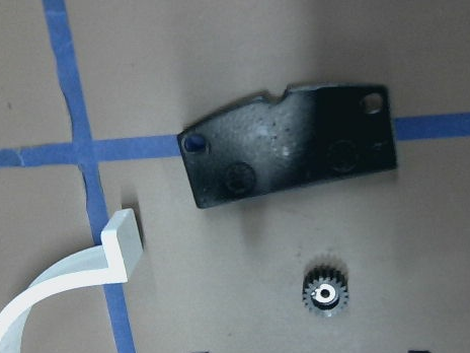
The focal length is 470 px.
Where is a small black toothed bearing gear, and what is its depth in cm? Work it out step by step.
Position in the image: (325, 296)
Opposite edges: (325, 266), (325, 315)
Size in pixels = 315 - 266 = 49 px
Physical size ≈ 2.4 cm
Depth = focal length · physical size / size in pixels = 470 · 2.4 / 49 = 23.0 cm
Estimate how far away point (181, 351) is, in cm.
24.4
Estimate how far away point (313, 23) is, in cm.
18.8
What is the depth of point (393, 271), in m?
0.221
